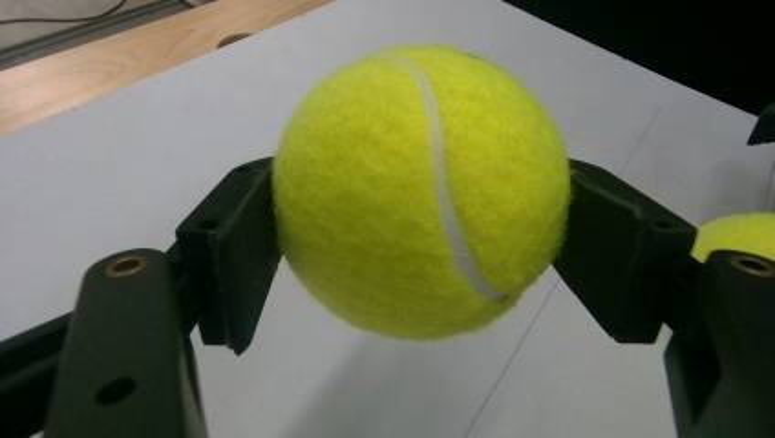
- What's the depth to the yellow-green tennis ball at <421, 181>?
A: 5.8 cm
B: 11.2 cm
C: 21.6 cm
D: 41.7 cm
- A
- I need the width of the yellow-green tennis ball at <421, 181>.
A: 3.5 cm
B: 2.5 cm
C: 5.1 cm
- C
